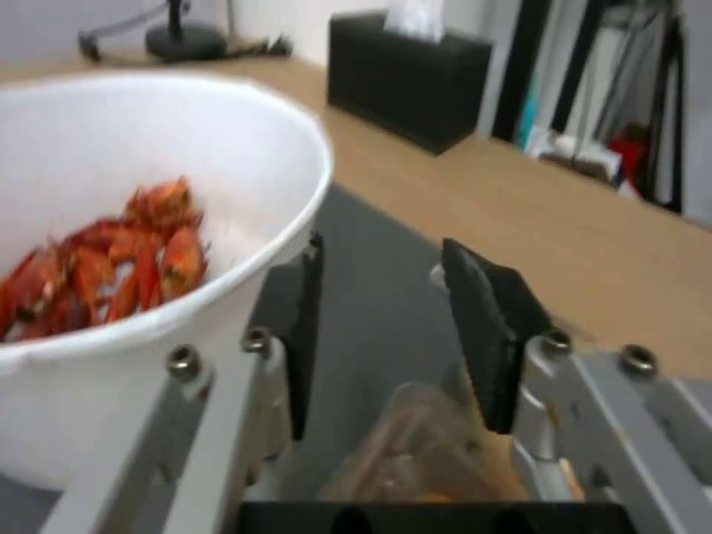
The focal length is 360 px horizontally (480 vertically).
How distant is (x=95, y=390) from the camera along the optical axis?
12.3 centimetres

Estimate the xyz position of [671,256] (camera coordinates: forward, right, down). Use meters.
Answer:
(0.371, 0.326, -0.005)

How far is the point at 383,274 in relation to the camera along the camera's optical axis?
0.987 feet

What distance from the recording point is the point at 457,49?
18.13 inches

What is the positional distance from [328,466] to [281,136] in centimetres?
16.7

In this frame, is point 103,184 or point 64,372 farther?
point 103,184

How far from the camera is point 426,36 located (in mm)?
519

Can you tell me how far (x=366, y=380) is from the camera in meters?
0.225

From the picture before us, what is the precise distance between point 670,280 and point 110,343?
0.441 m

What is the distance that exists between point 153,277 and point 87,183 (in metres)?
0.088

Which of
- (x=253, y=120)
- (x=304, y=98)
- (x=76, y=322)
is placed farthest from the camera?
(x=304, y=98)

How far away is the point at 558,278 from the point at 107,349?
33.9 centimetres

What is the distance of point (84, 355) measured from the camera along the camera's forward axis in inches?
4.28

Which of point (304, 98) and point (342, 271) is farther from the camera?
point (304, 98)

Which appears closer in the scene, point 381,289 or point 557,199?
point 381,289

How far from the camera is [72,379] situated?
116 millimetres

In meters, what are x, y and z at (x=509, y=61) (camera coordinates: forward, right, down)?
(0.624, 0.264, -0.265)

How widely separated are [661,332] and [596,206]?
0.175m

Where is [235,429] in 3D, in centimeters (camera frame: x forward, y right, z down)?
(6.1, -2.1, 2.1)

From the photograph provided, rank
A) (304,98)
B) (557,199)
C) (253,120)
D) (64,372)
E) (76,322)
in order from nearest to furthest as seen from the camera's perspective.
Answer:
1. (64,372)
2. (76,322)
3. (253,120)
4. (557,199)
5. (304,98)

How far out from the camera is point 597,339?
0.909 ft

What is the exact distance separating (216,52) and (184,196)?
1.599 ft

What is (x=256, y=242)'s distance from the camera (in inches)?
11.05
